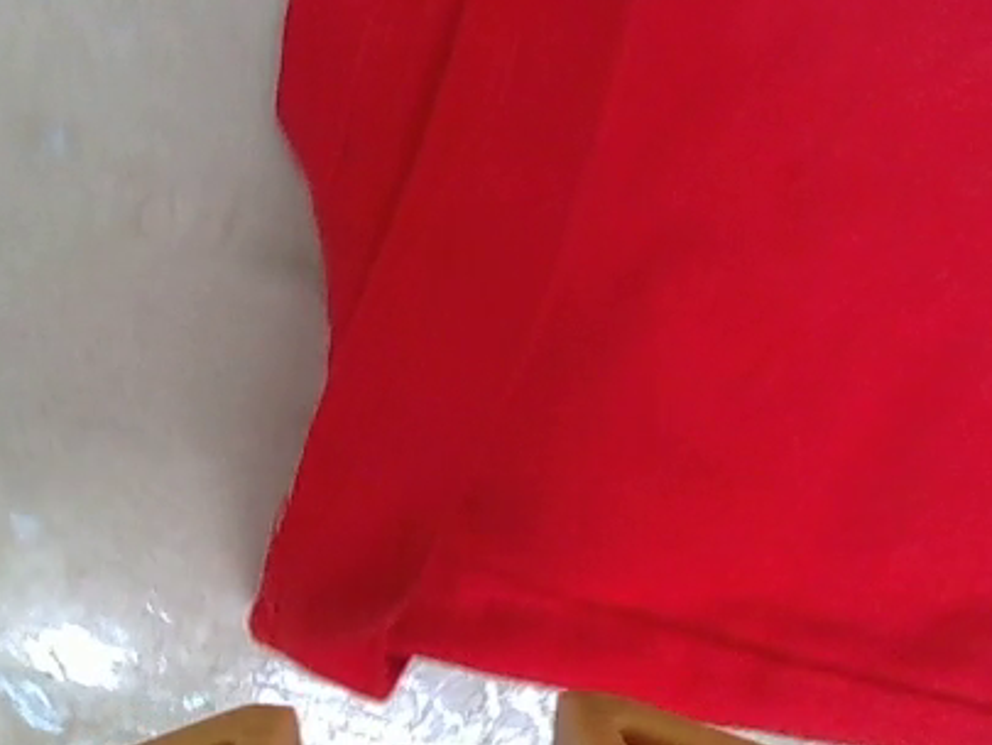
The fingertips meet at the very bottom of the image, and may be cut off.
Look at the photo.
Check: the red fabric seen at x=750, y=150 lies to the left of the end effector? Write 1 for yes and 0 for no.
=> 0
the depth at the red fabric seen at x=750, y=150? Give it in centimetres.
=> 12.3
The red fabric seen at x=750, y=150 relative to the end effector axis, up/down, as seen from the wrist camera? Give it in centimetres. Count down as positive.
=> -4.6
